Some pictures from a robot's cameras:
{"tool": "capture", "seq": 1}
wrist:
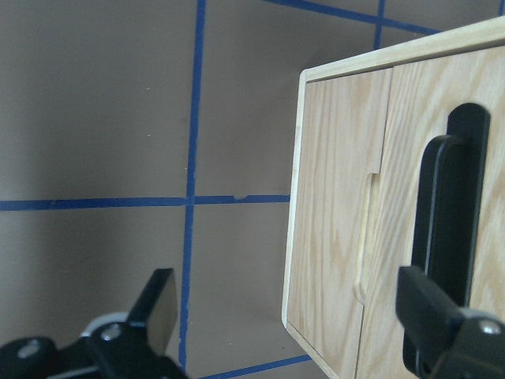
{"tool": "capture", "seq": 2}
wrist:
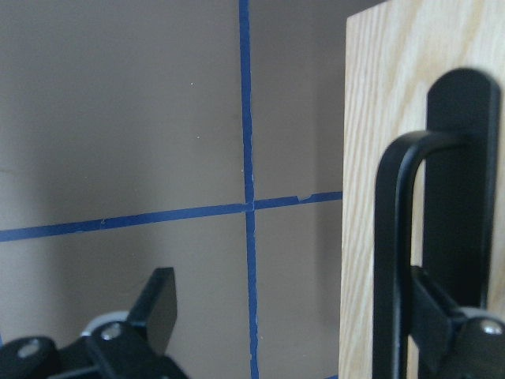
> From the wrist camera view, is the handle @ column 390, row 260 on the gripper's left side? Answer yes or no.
No
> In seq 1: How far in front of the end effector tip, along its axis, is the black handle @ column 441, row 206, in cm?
8.3 centimetres
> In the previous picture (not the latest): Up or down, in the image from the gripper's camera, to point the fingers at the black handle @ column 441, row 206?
Up
